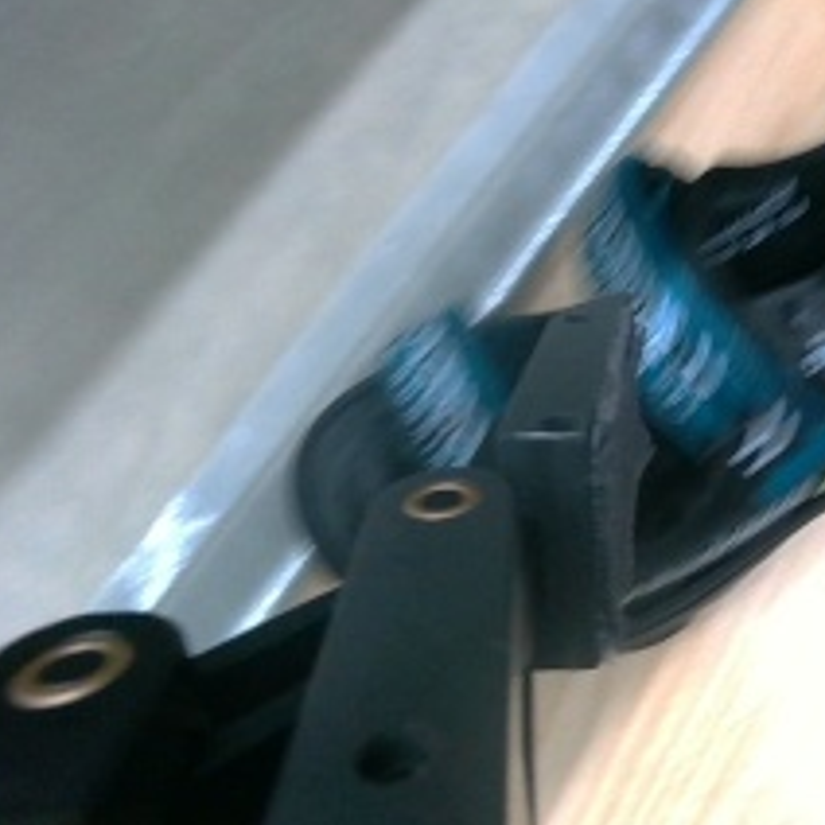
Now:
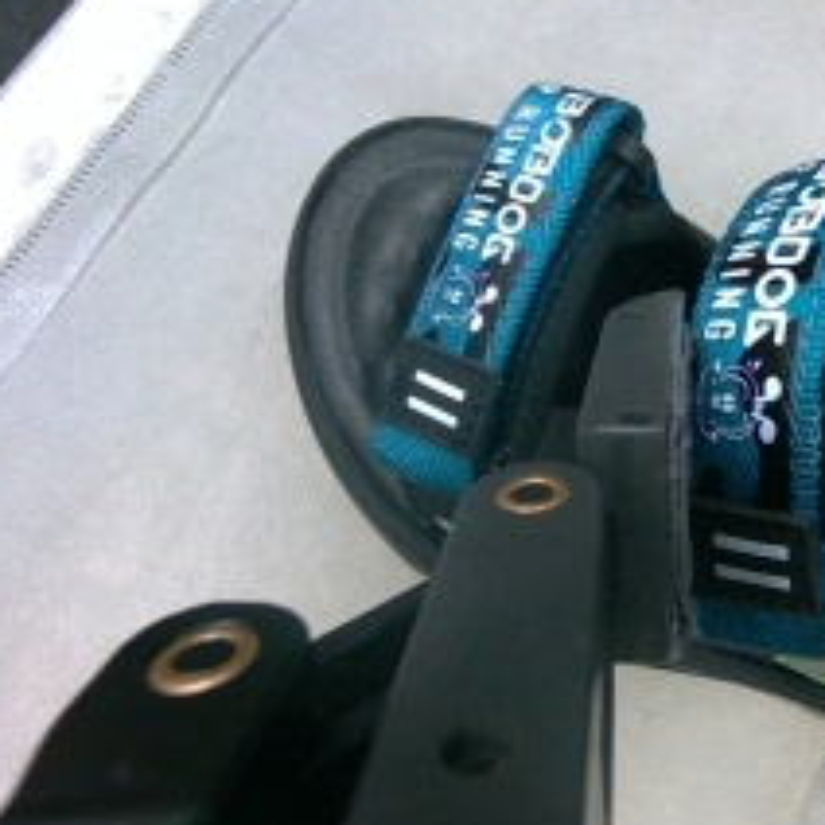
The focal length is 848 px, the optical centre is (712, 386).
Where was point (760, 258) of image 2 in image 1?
moved
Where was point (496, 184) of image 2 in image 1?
moved
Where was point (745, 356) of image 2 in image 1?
moved
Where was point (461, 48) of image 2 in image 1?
out of view
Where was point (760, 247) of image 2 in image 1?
moved
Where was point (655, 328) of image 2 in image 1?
moved
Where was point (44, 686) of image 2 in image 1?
out of view
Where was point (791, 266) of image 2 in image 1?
moved
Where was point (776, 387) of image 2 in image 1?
moved
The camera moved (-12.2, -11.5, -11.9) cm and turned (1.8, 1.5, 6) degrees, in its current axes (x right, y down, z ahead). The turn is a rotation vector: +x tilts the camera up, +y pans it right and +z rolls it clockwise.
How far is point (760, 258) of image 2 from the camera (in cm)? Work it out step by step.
In image 1: it moved, so can't triangulate
Depth by eye ≈ 10.5 cm
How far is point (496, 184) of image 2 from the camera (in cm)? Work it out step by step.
In image 1: it moved, so can't triangulate
Depth by eye ≈ 12.6 cm
